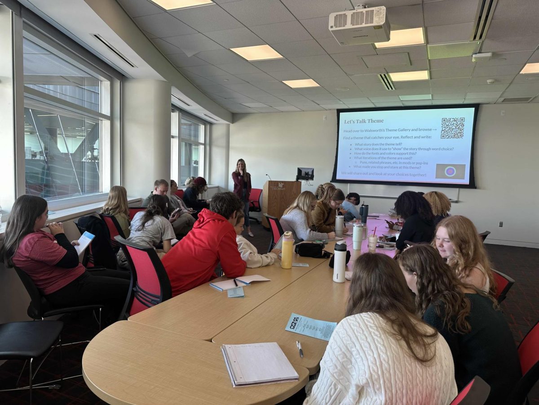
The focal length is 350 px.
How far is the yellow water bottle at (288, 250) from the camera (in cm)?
253.9
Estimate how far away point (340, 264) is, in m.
2.27
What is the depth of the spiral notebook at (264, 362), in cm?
126.2
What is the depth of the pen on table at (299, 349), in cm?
139.8
